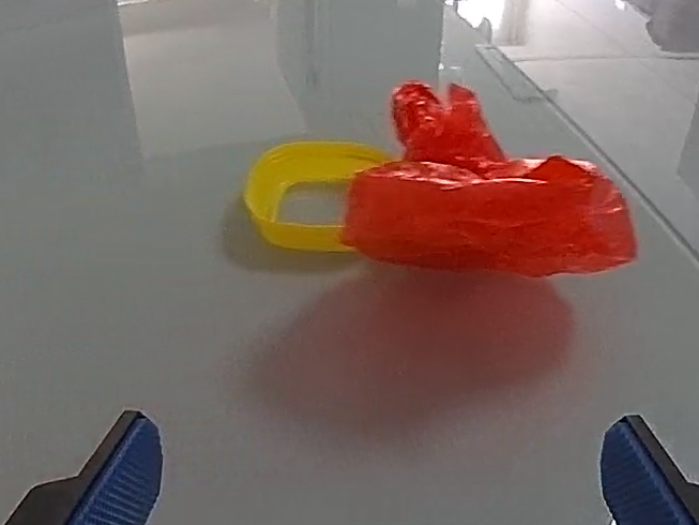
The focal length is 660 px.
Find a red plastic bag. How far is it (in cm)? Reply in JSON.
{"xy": [456, 204], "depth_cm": 21.0}
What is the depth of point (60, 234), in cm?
30.6
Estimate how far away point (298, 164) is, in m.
0.34
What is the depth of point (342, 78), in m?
0.44
